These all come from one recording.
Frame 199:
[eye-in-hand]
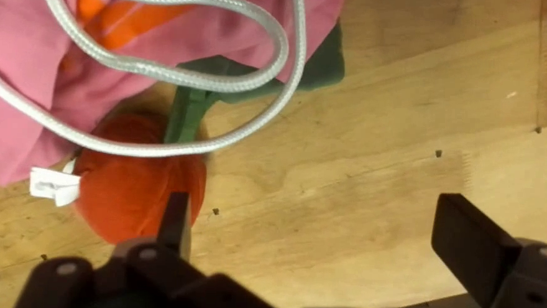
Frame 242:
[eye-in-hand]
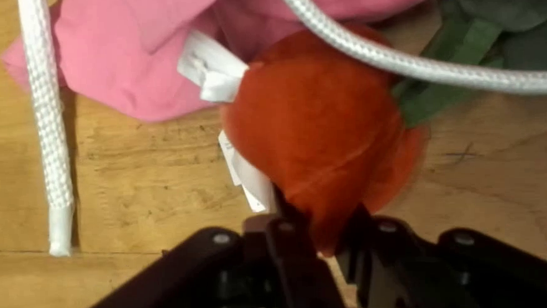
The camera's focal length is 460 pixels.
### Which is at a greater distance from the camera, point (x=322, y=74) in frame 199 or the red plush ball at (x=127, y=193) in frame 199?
Point (x=322, y=74) in frame 199, by depth.

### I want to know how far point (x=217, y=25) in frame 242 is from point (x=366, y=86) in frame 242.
6.8 cm or so.

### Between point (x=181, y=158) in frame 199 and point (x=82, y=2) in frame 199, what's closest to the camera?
That would be point (x=82, y=2) in frame 199.

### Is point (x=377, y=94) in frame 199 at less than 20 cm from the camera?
Nope.

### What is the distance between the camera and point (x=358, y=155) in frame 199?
Depth: 32.0 cm.

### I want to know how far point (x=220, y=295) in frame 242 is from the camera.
Looks like 11.9 cm.

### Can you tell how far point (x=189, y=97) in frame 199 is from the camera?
The camera is 26.3 cm from point (x=189, y=97) in frame 199.

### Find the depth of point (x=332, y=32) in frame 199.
The camera is 26.1 cm from point (x=332, y=32) in frame 199.

